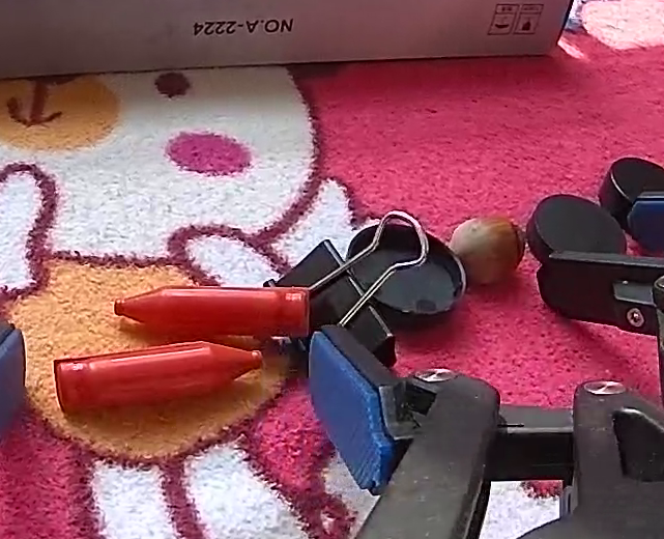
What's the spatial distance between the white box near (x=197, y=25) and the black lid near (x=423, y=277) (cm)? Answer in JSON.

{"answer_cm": 12.1}

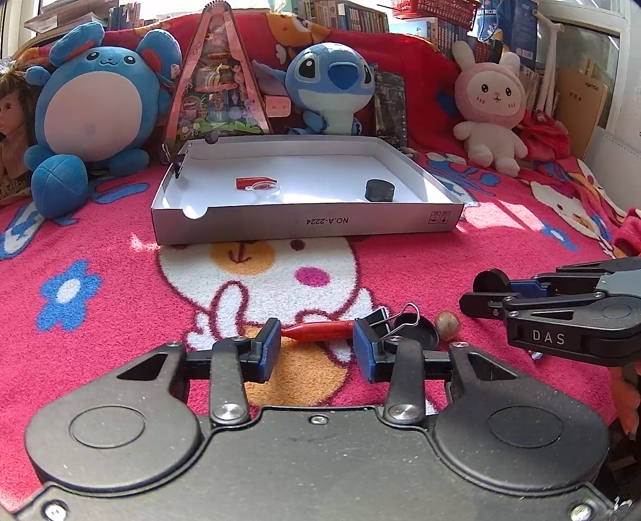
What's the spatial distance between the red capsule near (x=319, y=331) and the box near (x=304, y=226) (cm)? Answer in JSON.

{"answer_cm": 11.0}

